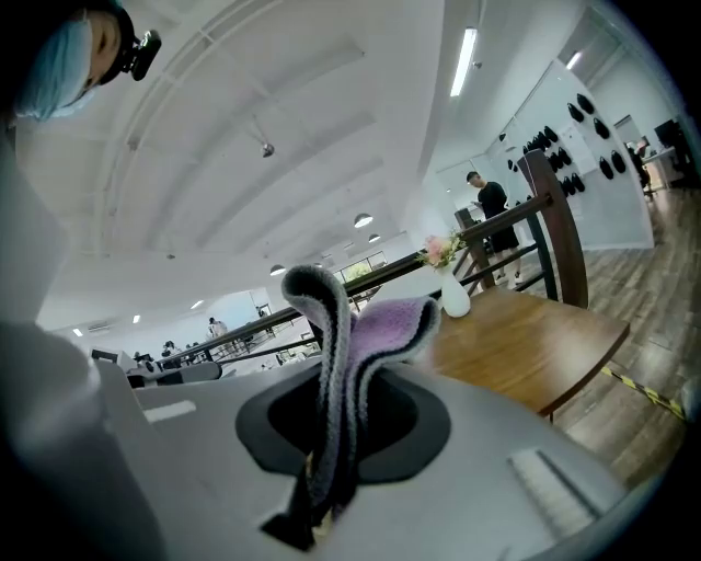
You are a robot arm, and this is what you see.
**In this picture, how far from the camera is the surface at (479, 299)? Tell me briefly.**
2.1 ft.

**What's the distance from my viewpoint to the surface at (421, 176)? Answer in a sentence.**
That's 8.5 ft.

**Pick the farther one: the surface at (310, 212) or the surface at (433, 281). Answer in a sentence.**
It's the surface at (310, 212).

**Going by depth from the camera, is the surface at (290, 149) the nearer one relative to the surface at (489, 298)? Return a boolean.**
False

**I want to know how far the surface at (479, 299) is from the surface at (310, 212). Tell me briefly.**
Best guess: 17.6 ft.

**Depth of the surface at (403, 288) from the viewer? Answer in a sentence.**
Its depth is about 7.9 ft.

